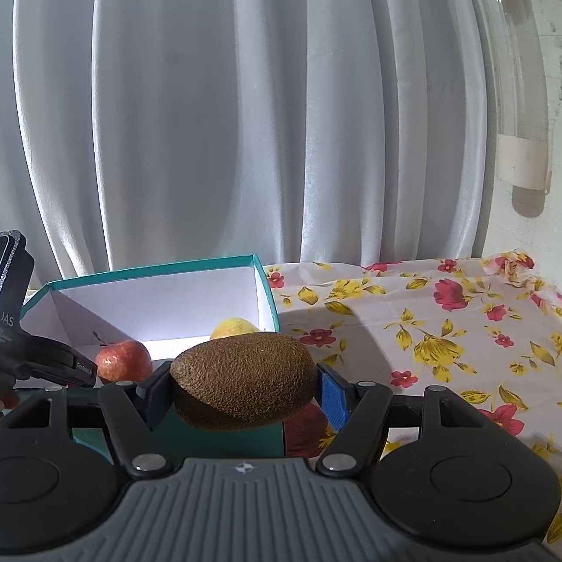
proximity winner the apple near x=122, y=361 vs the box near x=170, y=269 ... apple
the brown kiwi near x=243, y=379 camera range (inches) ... 4.5
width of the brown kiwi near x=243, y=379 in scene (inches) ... 1.5
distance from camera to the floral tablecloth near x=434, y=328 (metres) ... 0.385
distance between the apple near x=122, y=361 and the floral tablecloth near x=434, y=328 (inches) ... 15.4
